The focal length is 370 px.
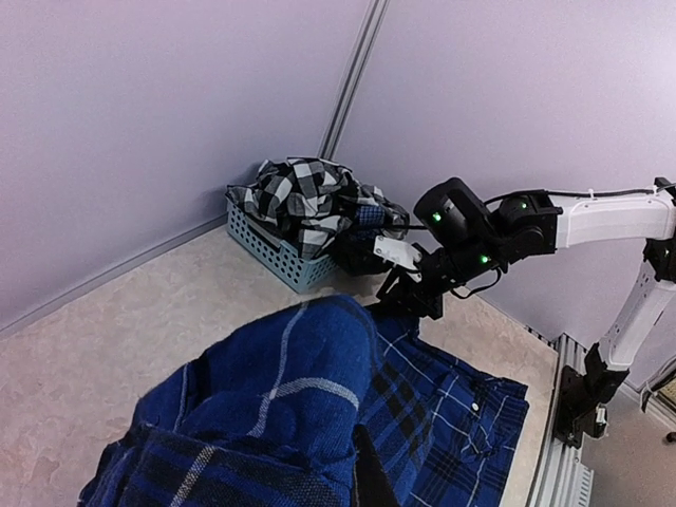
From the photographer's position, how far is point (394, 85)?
2.531 ft

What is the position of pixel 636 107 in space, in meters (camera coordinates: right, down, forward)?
(0.557, -0.275, 0.505)

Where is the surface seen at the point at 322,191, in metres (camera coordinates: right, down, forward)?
(-0.026, -0.100, 0.594)

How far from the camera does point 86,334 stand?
42.3cm

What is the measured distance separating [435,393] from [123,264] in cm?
52.8

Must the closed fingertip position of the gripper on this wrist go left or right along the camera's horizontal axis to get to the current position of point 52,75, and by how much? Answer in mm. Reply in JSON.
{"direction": "left", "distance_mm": 313}

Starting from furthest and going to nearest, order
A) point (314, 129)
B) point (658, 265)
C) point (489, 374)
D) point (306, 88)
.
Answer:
point (314, 129)
point (306, 88)
point (489, 374)
point (658, 265)

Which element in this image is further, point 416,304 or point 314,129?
point 314,129

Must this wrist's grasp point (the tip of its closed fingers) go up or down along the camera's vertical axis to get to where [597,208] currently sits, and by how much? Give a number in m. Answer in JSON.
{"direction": "up", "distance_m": 0.104}

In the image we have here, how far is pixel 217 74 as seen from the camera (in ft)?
1.641

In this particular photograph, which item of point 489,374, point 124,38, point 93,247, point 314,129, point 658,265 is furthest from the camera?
point 314,129

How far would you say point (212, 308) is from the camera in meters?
0.536

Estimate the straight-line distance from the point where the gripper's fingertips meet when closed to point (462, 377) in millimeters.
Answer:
526

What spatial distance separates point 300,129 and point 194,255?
0.359 metres

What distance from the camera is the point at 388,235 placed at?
663 mm

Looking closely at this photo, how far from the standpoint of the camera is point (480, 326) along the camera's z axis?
27.51 inches

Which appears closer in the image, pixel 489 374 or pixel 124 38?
pixel 124 38

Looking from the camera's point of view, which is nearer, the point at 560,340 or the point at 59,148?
the point at 59,148

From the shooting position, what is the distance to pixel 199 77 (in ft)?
1.560

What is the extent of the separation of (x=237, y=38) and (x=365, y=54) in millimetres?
373

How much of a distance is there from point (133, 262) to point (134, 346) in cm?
16.7

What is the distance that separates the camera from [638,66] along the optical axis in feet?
1.546

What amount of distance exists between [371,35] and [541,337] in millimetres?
788

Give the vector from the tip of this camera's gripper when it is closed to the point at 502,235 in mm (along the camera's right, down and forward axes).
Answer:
(193, -73, 322)

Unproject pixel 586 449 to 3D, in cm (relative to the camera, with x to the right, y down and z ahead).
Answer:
(45.7, 36.0, 51.6)

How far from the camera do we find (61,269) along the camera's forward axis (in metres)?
0.438

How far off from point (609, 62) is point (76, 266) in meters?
0.971
